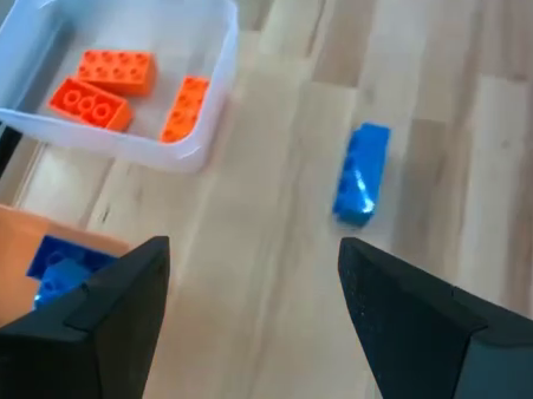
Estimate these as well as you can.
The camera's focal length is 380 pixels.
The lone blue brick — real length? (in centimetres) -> 7.1 cm
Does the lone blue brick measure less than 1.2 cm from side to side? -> no
